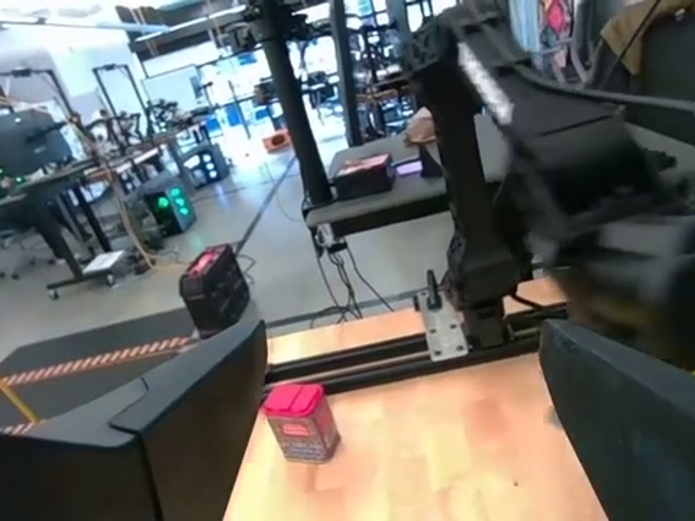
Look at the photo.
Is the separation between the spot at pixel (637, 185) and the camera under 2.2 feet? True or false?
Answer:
true
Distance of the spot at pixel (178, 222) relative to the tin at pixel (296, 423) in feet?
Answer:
My estimate is 14.5 feet.
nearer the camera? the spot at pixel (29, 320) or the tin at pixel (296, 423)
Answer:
the tin at pixel (296, 423)
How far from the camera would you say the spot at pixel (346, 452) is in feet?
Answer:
That's 1.8 feet.
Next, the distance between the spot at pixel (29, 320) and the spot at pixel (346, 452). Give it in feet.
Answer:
Just about 13.6 feet.
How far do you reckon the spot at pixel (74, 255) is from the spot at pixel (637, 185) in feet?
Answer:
It's about 16.3 feet.
